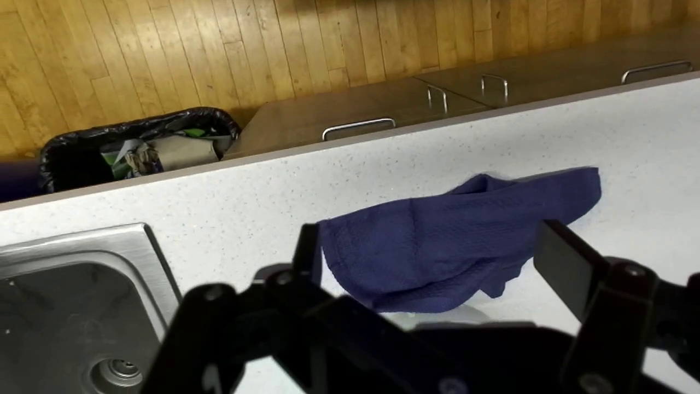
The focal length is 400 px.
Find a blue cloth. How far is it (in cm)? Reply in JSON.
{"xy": [438, 240], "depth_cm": 44.7}
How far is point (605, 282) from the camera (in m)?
0.10
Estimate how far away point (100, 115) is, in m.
1.26
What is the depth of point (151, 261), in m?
0.47
